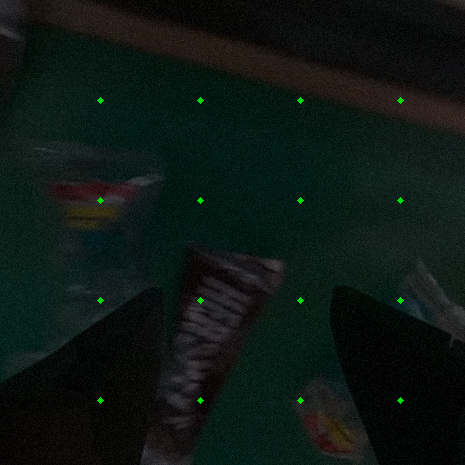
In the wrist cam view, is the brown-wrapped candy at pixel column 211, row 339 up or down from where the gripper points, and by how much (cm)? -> down: 1.8 centimetres
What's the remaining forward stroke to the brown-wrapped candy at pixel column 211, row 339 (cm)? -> 1.0 centimetres
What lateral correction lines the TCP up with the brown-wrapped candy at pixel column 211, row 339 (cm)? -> left: 1.2 centimetres
